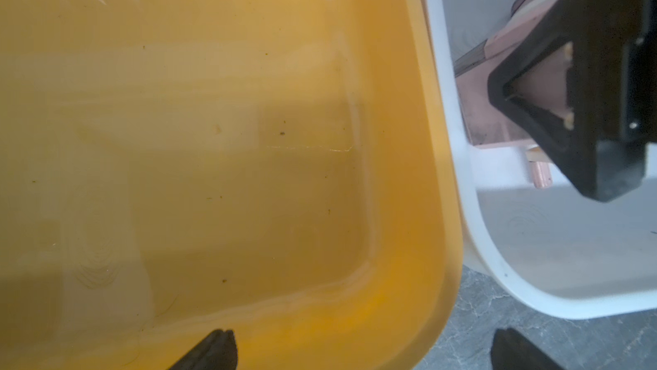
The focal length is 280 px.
Input: is it lined up with the yellow box at (183, 148) within 50 millimetres or not
Yes or no?
Output: No.
Input: How far must the jaws travel forward to reach the level of the yellow box at (183, 148)? Roughly is fine. Don't use digits.
Output: Ninety-three millimetres.
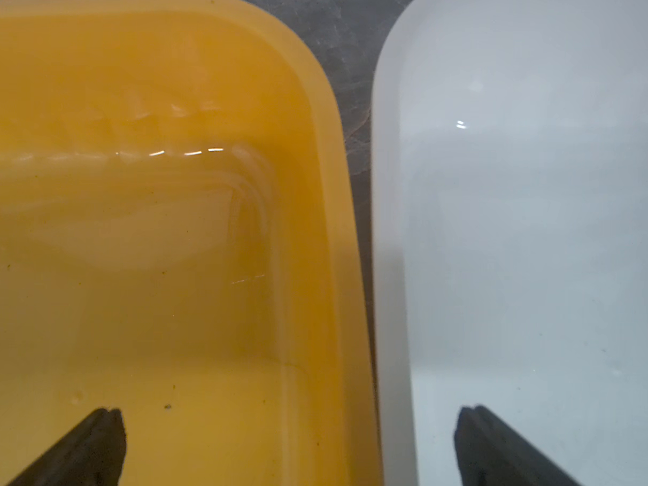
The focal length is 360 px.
Input: How far must the jaws travel forward to reach the level of the empty yellow box at (56, 12)? Roughly is fine. Don't use digits.
Output: Seventy millimetres.
